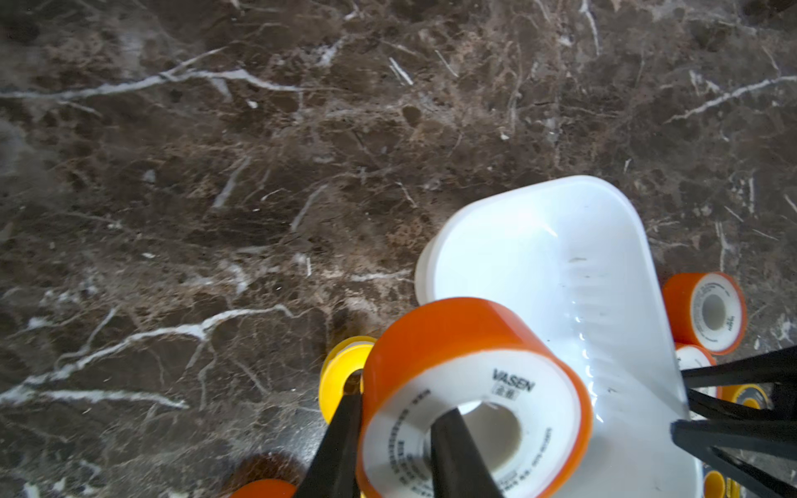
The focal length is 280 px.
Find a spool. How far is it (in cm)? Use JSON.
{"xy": [460, 355], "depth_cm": 7.3}
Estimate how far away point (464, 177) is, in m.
0.24
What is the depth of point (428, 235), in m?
0.23
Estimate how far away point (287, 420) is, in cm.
19.9
